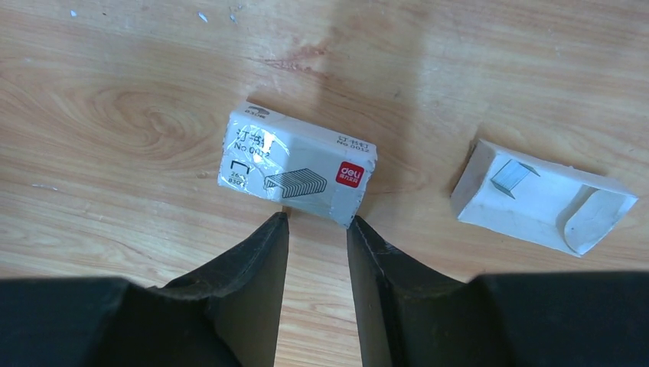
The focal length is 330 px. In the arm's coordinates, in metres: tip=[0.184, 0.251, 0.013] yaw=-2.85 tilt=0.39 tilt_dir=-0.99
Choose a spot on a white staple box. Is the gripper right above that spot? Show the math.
White staple box: at (300, 174)
Going straight down, the gripper lands at: (309, 217)
Gap right in the image ≈ 0.001 m
Gap up in the image ≈ 0.033 m
Image right, in the arm's axes = (cos(yaw), sin(yaw)) = (cos(-2.85), sin(-2.85)) = (-0.958, -0.287)
Image up, in the arm's axes = (-sin(yaw), cos(yaw)) = (0.287, -0.958)
Move = gap right × image right + gap up × image up = 0.001 × (-0.958, -0.287) + 0.033 × (0.287, -0.958) = (0.009, -0.032) m
New position = tip + move = (0.184, 0.251) + (0.009, -0.032) = (0.193, 0.219) m
Distance to move = √(0.009² + (-0.032)²) = 0.033 m
Lined up (within 0.02 m)? 0.033 ≥ 0.02, so no
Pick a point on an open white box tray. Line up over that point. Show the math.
Open white box tray: at (539, 197)
Going straight down, the gripper lands at: (309, 217)
Gap right in the image ≈ 0.095 m
Gap up in the image ≈ 0.017 m
Image right, in the arm's axes = (cos(yaw), sin(yaw)) = (cos(-2.85), sin(-2.85)) = (-0.958, -0.287)
Image up, in the arm's axes = (-sin(yaw), cos(yaw)) = (0.287, -0.958)
Move = gap right × image right + gap up × image up = 0.095 × (-0.958, -0.287) + 0.017 × (0.287, -0.958) = (-0.086, -0.044) m
New position = tip + move = (0.184, 0.251) + (-0.086, -0.044) = (0.098, 0.207) m
Distance to move = √((-0.086)² + (-0.044)²) = 0.097 m
Already lined up (within 0.02 m)? 0.097 ≥ 0.02, so no
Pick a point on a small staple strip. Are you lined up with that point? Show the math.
Small staple strip: at (511, 177)
Going straight down, the gripper lands at: (309, 217)
Gap right in the image ≈ 0.082 m
Gap up in the image ≈ 0.027 m
Image right, in the arm's axes = (cos(yaw), sin(yaw)) = (cos(-2.85), sin(-2.85)) = (-0.958, -0.287)
Image up, in the arm's axes = (-sin(yaw), cos(yaw)) = (0.287, -0.958)
Move = gap right × image right + gap up × image up = 0.082 × (-0.958, -0.287) + 0.027 × (0.287, -0.958) = (-0.071, -0.049) m
New position = tip + move = (0.184, 0.251) + (-0.071, -0.049) = (0.113, 0.202) m
Distance to move = √((-0.071)² + (-0.049)²) = 0.086 m
Lined up (within 0.02 m)? 0.086 ≥ 0.02, so no
